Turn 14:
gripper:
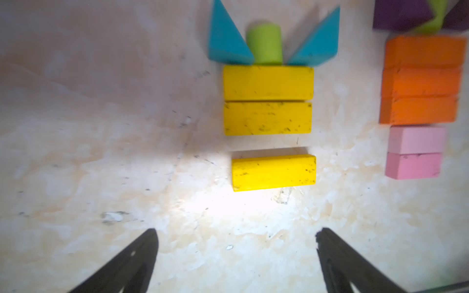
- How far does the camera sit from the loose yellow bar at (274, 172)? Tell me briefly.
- The range from the camera to the loose yellow bar at (274, 172) is 17.0 cm.
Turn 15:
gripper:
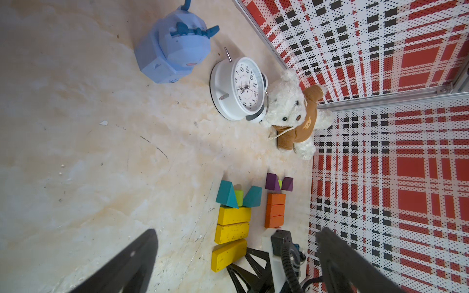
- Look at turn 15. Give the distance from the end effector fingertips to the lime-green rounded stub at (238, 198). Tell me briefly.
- Straight-line range from the fingertips to the lime-green rounded stub at (238, 198): 26.2 cm.
